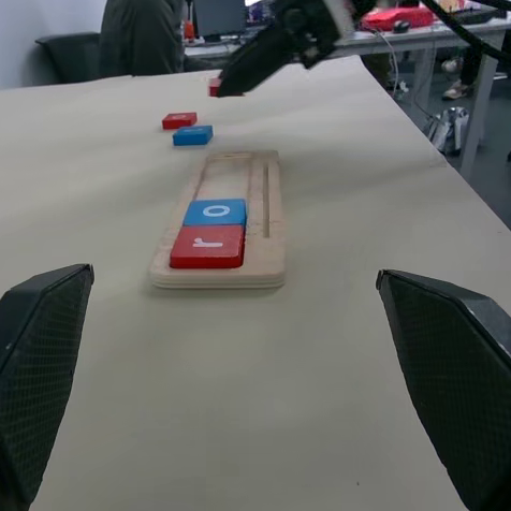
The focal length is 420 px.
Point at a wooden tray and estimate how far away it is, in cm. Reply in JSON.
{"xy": [247, 175], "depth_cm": 27.7}
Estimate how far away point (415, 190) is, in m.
0.246
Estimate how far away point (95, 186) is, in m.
0.301
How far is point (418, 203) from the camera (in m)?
0.232
